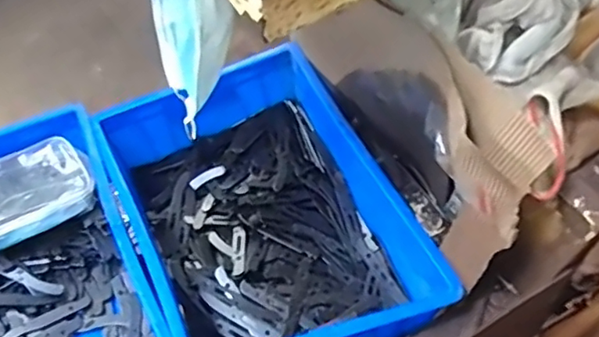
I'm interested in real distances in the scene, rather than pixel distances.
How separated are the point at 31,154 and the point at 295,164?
1.158ft

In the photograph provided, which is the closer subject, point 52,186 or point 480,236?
point 480,236

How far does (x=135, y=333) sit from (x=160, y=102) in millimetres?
303

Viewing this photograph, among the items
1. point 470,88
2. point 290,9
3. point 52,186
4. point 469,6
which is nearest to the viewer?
point 290,9

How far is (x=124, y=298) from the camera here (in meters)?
0.72

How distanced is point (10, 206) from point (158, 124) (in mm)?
219

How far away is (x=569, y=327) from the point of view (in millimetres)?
542

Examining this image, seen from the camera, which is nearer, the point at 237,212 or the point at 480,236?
the point at 480,236

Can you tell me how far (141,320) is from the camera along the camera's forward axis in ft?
2.30

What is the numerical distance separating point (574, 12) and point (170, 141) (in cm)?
52.2

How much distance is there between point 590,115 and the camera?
1.738 ft

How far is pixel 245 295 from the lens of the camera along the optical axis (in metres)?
0.69

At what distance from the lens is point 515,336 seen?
0.57 m

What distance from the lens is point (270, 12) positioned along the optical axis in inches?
16.66

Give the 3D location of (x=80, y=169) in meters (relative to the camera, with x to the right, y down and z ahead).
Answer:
(-0.288, 0.001, 0.742)

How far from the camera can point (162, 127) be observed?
801 mm

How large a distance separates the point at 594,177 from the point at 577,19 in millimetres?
141

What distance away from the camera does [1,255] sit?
2.332 feet

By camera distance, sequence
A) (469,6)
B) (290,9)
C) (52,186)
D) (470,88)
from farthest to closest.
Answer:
(52,186)
(469,6)
(470,88)
(290,9)

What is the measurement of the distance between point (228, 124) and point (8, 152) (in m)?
0.30

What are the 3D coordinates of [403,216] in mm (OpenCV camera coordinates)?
(115, 54, 652)

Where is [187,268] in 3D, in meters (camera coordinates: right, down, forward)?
(-0.145, 0.129, 0.728)

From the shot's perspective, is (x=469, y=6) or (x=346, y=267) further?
(x=346, y=267)
